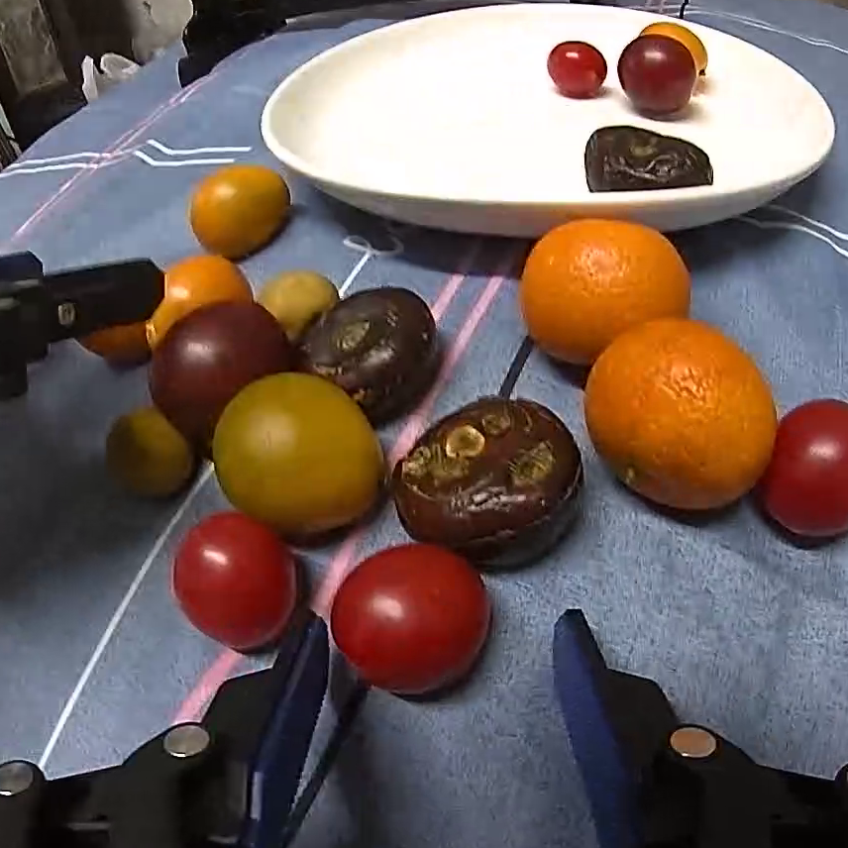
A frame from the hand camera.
How wide do my fingers need to spread to hold the red tomato?
1.2 in
Depth of the red tomato from the viewer?
[a] 4.3 in
[b] 9.2 in
[c] 19.7 in
[d] 2.0 in
[a] 4.3 in
